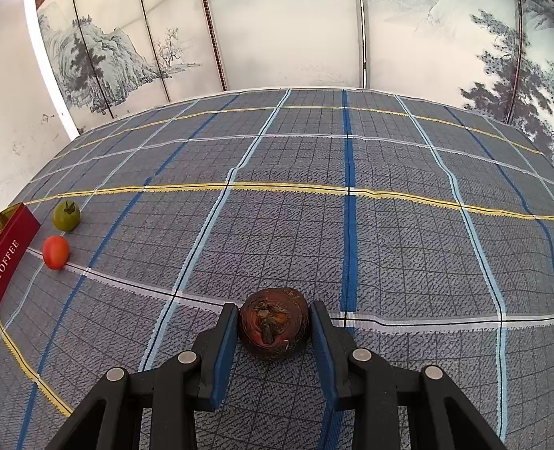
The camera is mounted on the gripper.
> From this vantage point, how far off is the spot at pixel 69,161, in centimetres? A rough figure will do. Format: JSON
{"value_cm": 42}
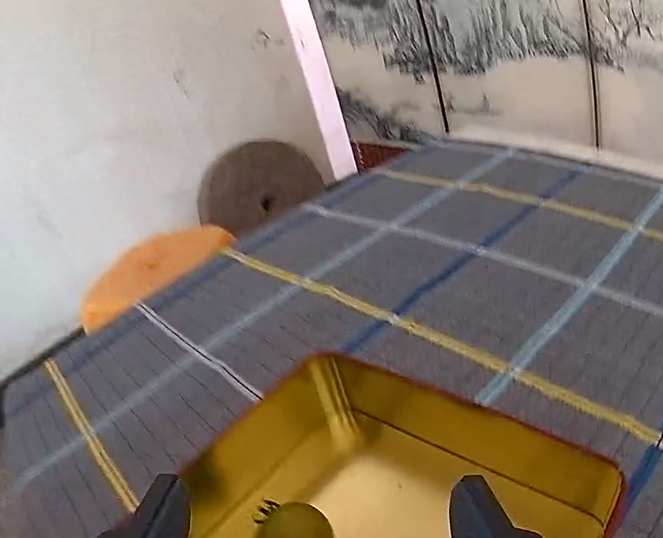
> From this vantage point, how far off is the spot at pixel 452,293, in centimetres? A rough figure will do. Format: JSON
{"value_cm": 37}
